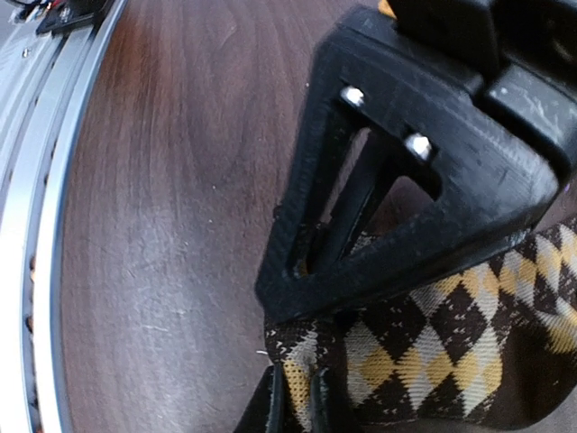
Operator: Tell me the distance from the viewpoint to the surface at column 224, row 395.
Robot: 3.8 in
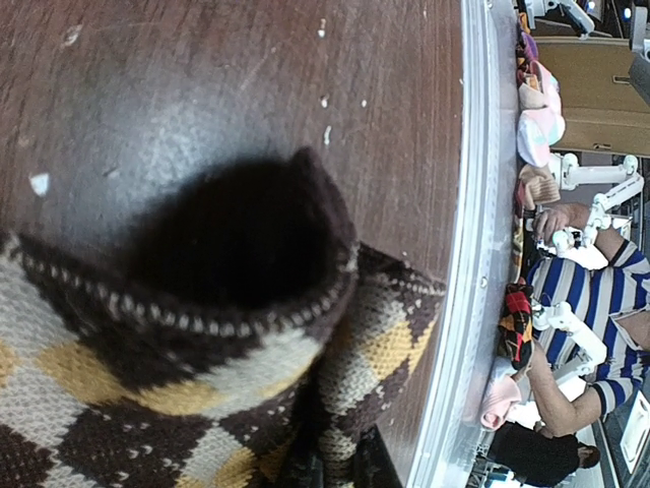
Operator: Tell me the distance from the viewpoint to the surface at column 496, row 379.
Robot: 18.1 in
